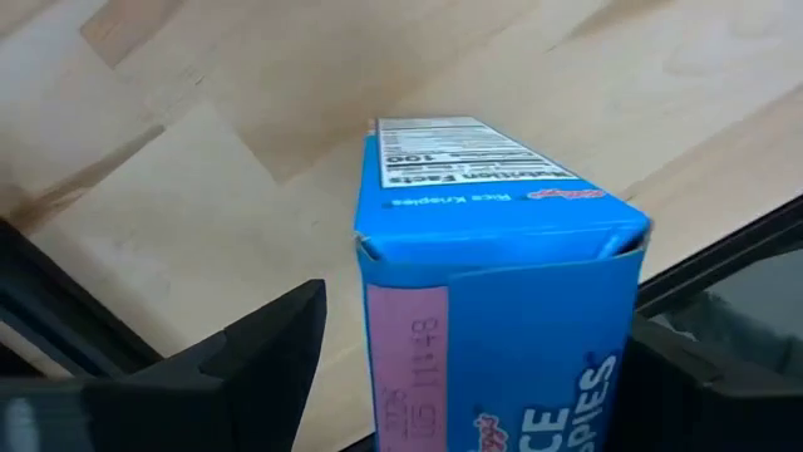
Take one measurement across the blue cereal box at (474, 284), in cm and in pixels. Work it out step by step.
Real size ≈ 3.7 cm
Endpoints: (363, 284), (636, 284)
Apparent size = 636 − 363 = 273 px
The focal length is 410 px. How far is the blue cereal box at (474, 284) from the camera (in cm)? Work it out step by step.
Distance = focal length × real size ÷ apparent size = 410 × 3.7 ÷ 273 = 5.6 cm
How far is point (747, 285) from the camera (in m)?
0.210
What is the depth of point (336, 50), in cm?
15.8
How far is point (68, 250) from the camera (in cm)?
18.0
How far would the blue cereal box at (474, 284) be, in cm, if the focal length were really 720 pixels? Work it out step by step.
Distance = focal length × real size ÷ apparent size = 720 × 3.7 ÷ 273 = 9.8 cm
